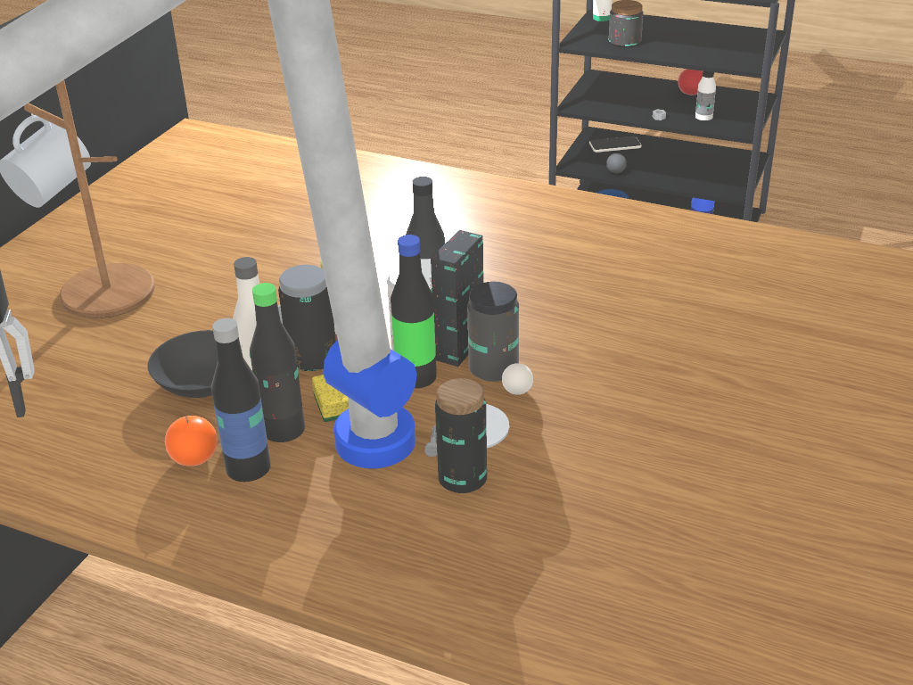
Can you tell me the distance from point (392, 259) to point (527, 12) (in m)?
3.239

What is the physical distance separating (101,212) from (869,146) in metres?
2.731

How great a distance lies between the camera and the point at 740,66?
10.289ft

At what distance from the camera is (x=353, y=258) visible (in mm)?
1426

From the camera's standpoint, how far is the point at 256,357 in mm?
1582

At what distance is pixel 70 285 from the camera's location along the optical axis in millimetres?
1973

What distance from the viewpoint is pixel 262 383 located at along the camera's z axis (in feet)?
5.255

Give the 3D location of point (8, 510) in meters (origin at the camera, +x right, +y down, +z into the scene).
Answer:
(-0.579, 0.217, 1.559)

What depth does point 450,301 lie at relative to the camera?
5.657ft

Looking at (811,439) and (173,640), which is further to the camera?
(173,640)

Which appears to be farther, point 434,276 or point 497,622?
point 434,276

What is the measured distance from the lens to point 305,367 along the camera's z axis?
5.835 ft

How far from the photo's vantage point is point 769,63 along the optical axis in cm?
306.2

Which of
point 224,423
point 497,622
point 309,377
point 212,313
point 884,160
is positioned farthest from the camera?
point 884,160

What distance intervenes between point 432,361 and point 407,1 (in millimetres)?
3766

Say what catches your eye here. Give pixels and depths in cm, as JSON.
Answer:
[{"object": "mug", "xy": [40, 162], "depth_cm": 184.9}, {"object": "bottle", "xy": [238, 408], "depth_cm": 152.2}]

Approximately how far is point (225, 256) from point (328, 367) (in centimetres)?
57.3

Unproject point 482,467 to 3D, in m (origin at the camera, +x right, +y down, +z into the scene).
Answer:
(0.034, 0.161, 1.549)
